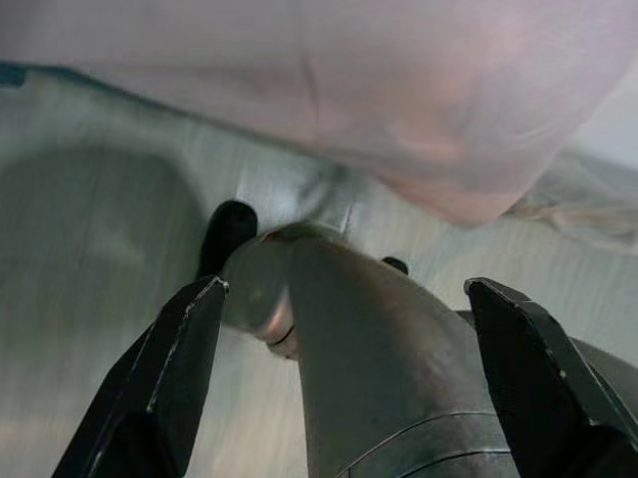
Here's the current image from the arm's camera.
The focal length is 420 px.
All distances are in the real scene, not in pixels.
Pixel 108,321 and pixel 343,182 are 381 millimeters apart.
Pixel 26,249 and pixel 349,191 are 436 millimeters apart.
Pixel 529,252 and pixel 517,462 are 787 millimeters apart.
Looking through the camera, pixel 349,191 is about 638 millimeters away.
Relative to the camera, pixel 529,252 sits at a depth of 785 millimeters.
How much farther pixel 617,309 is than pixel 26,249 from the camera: 374 millimeters.
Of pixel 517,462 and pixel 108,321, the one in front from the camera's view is pixel 517,462.
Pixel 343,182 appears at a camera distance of 631 millimeters.
